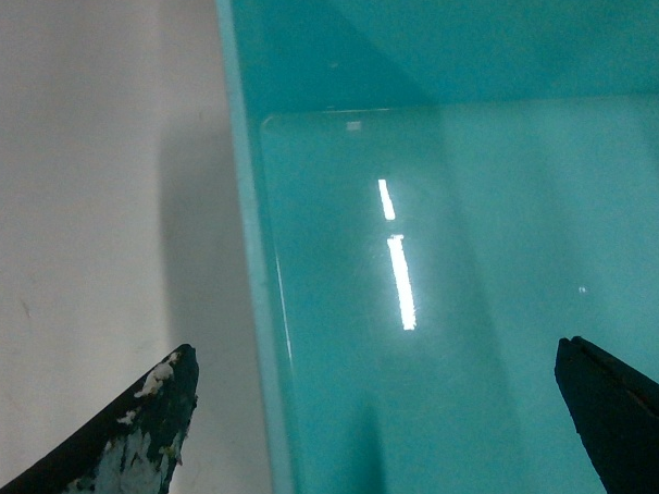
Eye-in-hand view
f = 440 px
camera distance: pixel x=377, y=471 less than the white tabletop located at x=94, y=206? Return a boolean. true
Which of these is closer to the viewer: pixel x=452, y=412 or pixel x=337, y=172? pixel x=452, y=412
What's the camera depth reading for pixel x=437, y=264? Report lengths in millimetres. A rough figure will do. 205
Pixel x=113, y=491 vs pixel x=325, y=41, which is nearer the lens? pixel x=113, y=491
